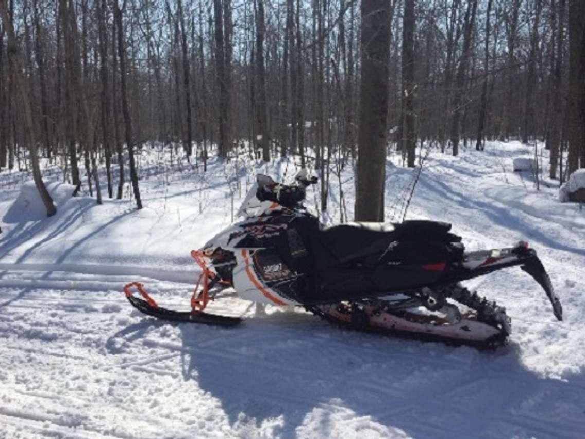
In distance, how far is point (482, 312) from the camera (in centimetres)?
377

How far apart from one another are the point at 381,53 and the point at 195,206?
15.5 ft

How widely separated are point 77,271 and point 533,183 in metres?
12.9

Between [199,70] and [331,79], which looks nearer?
[331,79]

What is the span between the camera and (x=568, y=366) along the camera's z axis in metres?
3.46

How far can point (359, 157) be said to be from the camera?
5.76 m

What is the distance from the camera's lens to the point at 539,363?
3.54 meters

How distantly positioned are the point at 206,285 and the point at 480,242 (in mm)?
3689

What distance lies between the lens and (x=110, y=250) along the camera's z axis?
6448 mm

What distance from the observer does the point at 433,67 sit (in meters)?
12.5

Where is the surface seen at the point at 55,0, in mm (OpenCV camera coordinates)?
(-6320, -5826, 14700)

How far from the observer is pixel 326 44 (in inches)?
317

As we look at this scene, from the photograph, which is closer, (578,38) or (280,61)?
(578,38)

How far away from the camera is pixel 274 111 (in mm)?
23703

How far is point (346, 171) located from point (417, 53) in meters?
3.92

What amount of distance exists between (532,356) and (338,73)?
175 inches

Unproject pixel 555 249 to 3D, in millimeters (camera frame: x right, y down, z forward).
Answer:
(3471, 394, 7271)

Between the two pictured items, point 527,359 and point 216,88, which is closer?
point 527,359

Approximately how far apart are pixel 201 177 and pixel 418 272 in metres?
11.2

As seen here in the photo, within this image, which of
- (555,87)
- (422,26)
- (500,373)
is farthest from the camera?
(555,87)

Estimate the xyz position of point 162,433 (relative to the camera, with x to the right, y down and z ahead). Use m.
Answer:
(-0.69, 1.13, 2.91)

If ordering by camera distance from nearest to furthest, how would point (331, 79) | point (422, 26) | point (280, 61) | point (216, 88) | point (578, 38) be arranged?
point (422, 26)
point (331, 79)
point (578, 38)
point (216, 88)
point (280, 61)

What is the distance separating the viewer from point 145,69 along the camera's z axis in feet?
99.0
